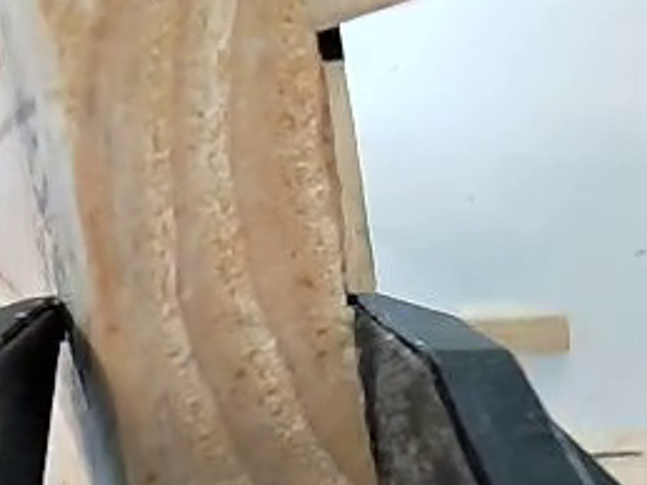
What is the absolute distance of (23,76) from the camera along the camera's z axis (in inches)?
3.41

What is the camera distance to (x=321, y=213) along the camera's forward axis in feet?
0.291

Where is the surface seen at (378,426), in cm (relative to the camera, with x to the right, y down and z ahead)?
(0.6, 2.0, 8.5)

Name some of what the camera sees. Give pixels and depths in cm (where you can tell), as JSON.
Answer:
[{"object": "white counter", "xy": [550, 121]}, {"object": "seat board", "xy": [128, 46], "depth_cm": 8.0}]

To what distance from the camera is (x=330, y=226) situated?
8.9 cm

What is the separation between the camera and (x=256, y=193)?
0.282 feet

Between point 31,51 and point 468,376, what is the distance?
5.7cm

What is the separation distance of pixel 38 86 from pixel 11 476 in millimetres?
42

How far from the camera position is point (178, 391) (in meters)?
0.081

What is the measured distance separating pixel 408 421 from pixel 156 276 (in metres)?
0.031

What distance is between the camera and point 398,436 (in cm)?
8.0

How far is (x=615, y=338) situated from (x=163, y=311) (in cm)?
30.8

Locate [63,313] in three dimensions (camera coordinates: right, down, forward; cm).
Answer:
(-3.3, 0.9, 9.3)

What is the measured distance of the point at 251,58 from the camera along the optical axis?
0.280 feet

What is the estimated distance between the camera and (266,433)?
84mm
